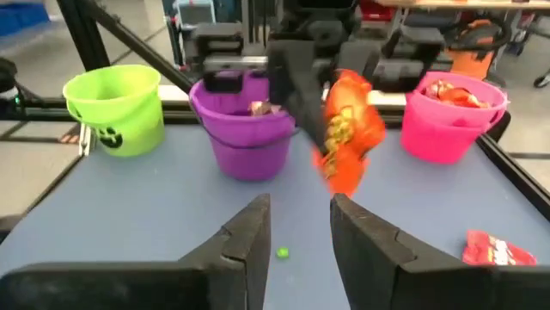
If someone behind the camera can't find the red candy wrapper at (487, 251), should I say check to the right or left of the crinkly orange candy wrapper at (356, 128)? Answer: Right
Is it true that the red candy wrapper at (487, 251) is anywhere but the right half of the image? Answer: No
Should a centred tool travel towards or away from the right side of the frame to grab the pink basket at (436, 142)? Answer: Towards
Suppose the image is cut down the middle and the two halves trade places. Would the pink basket at (436, 142) then sit in the left-hand half? Answer: Yes
